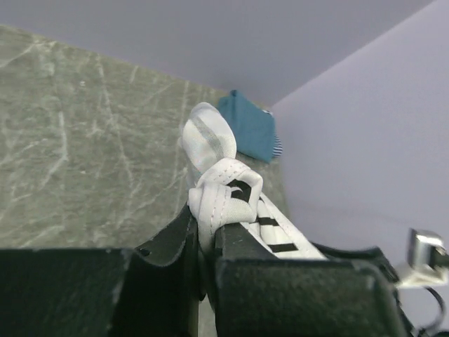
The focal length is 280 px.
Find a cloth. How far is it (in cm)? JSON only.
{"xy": [251, 126], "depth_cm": 81.3}
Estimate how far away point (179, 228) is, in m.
0.10
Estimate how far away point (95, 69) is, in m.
0.61
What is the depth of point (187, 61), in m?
0.70
